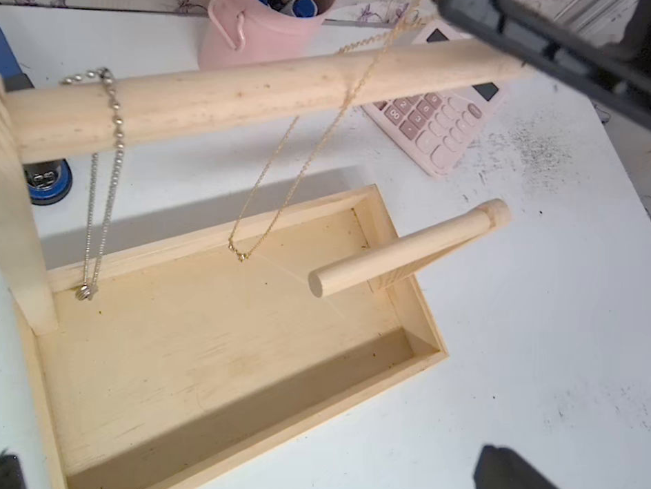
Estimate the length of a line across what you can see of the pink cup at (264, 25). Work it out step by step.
Actual span ≈ 8.9 cm
Opposite edges: (207, 12), (313, 36)
Span in pixels = sqrt((313 - 207)^2 + (36 - 12)^2) = 109 px
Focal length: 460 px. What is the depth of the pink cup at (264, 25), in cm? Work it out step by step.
Depth = focal length * actual span / span in pixels = 460 * 8.9 / 109 = 37.6 cm
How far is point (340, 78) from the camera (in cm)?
15.7
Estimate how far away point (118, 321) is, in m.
0.338
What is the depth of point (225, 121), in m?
0.142
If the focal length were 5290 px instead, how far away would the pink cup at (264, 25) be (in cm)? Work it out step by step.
Depth = focal length * actual span / span in pixels = 5290 * 8.9 / 109 = 431.9 cm
